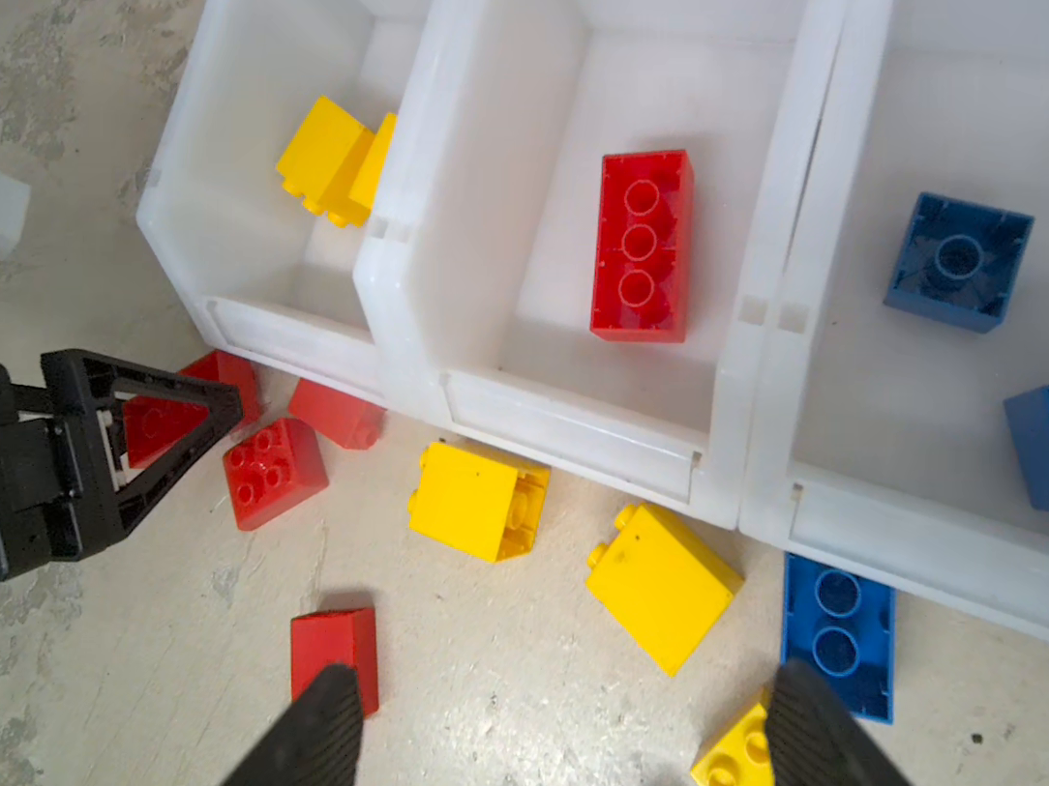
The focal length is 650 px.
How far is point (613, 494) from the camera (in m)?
0.253
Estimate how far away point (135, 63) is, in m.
0.402
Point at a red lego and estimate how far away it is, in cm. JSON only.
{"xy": [644, 231], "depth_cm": 23.8}
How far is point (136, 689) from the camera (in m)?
0.320
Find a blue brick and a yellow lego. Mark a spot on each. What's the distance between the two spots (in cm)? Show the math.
Blue brick: at (837, 609), depth ≈ 20.3 cm
Yellow lego: at (663, 581), depth ≈ 21.0 cm
Offset in the image plane ≈ 5.3 cm
Depth offset = 21.0 - 20.3 = 0.7 cm
Straight-line distance = √(offset in the image plane² + depth offset²) = √(5.3² + 0.7²) = 5.3 cm
